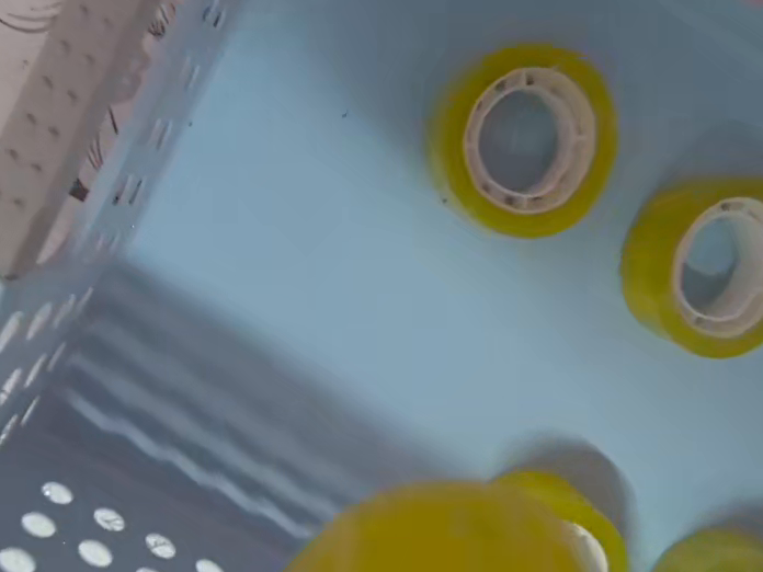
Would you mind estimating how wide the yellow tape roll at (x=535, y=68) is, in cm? roughly 5 cm
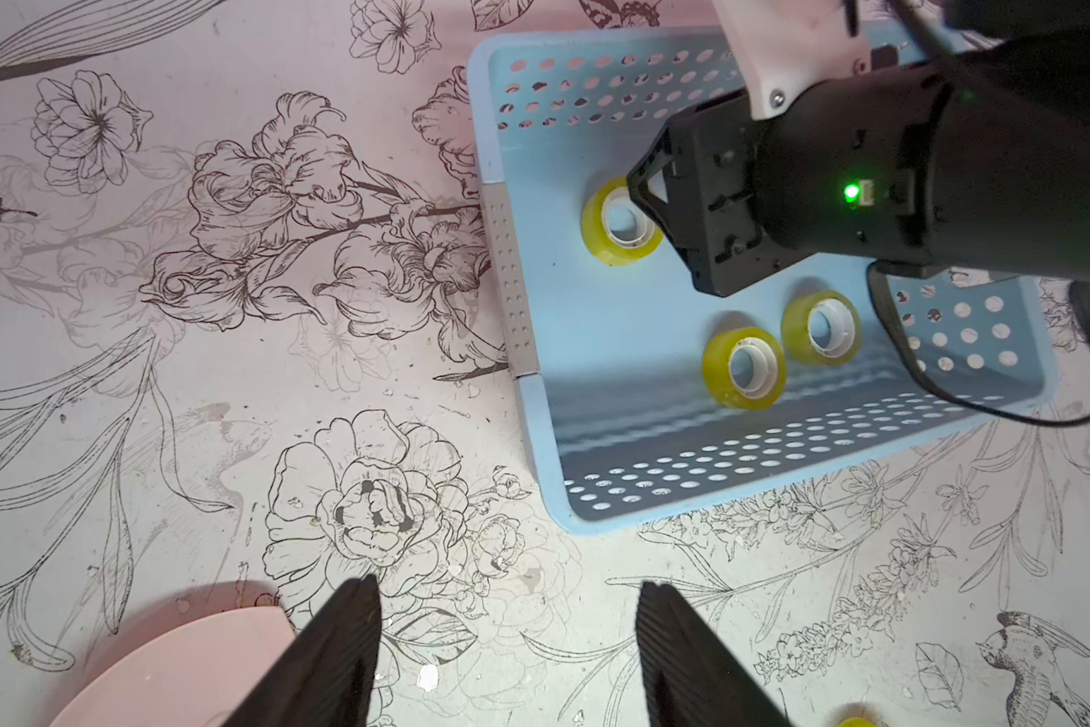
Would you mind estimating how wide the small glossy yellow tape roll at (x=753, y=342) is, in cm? roughly 5 cm
